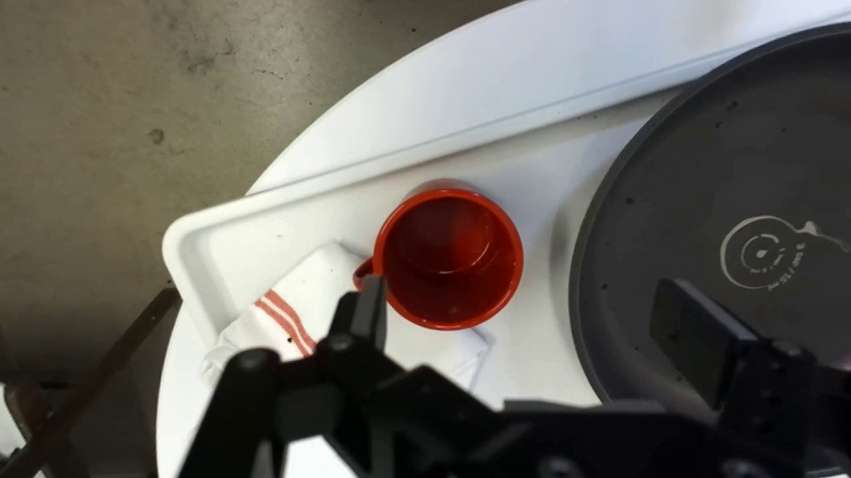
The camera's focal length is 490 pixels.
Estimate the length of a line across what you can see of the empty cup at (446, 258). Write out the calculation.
Physical size: about 9.0 cm
Edges: (387, 219), (509, 300)
Size in the image = sqrt((509 - 387)^2 + (300 - 219)^2) = 146 px
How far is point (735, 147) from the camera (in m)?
0.34
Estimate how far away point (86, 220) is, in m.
1.25
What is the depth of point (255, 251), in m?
0.39
